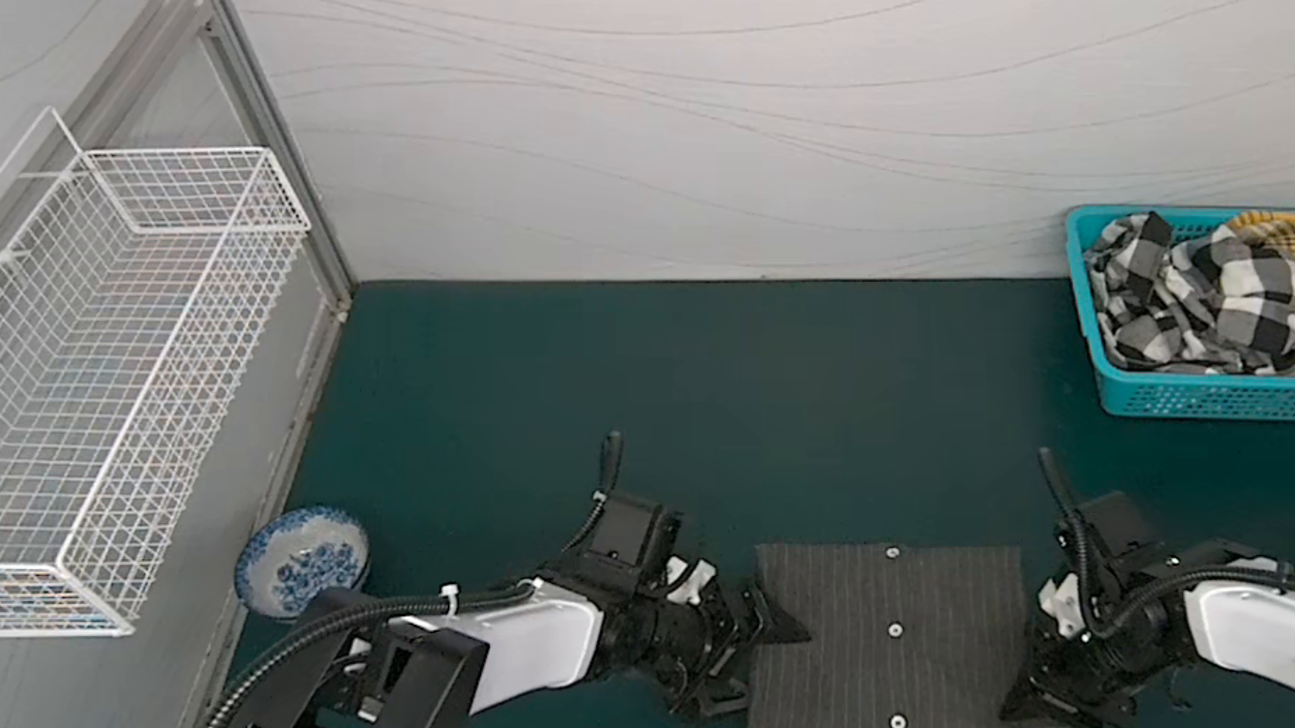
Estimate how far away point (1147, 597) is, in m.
0.660
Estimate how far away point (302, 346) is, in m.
1.205
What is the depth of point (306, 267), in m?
1.218
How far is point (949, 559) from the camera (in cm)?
97.1
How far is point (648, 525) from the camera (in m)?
0.773
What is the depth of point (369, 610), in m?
0.506
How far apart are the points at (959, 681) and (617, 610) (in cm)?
34.3
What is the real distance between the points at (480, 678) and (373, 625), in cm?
6.8
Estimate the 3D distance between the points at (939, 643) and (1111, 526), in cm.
23.1
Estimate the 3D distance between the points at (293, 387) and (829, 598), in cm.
69.8
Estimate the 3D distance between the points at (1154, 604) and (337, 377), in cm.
90.7
